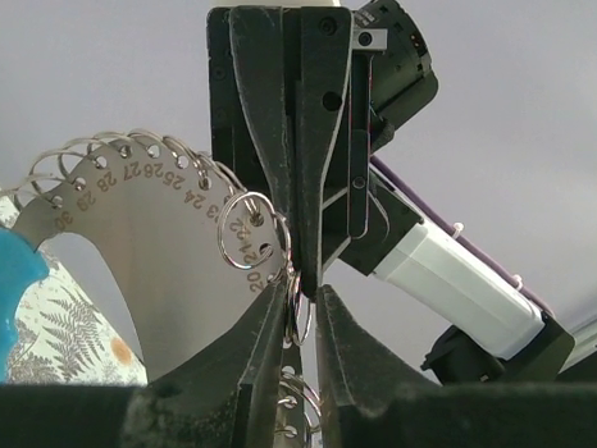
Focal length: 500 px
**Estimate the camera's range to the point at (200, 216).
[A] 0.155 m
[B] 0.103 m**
A

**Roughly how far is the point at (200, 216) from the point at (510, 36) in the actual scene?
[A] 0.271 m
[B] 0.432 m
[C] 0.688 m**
C

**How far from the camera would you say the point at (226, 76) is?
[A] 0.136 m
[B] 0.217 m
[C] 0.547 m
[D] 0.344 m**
B

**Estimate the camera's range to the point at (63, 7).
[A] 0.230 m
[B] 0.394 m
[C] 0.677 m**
C

